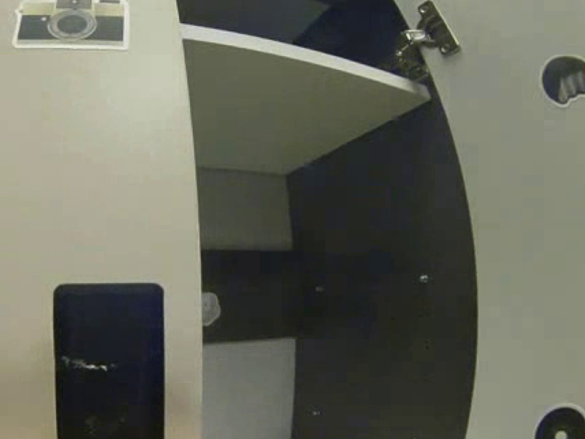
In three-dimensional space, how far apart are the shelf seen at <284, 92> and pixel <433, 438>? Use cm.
It comes to 35.9 cm.
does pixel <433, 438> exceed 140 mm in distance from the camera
Yes.
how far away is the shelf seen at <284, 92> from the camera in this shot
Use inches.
Close to 14.6 in.
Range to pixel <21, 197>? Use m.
0.147 m from the camera.
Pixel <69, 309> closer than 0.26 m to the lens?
Yes.
